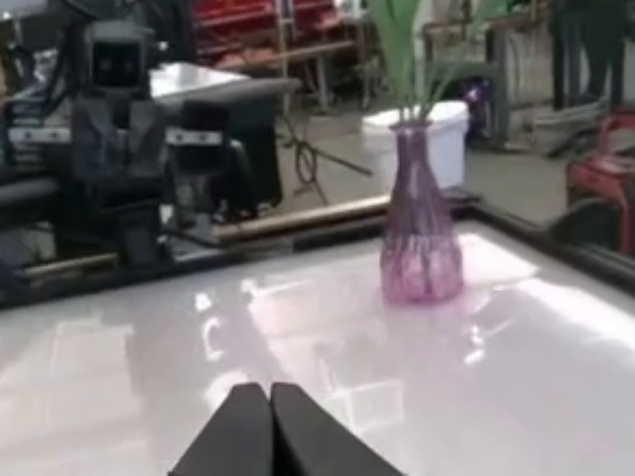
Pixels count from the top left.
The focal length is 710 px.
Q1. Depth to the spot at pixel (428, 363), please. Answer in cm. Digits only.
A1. 50.7

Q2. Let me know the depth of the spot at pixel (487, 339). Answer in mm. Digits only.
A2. 532

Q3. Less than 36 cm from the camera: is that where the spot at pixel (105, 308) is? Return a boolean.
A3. False

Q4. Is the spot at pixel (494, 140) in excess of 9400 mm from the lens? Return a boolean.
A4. False

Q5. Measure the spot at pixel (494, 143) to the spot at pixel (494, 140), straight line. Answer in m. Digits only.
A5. 0.062

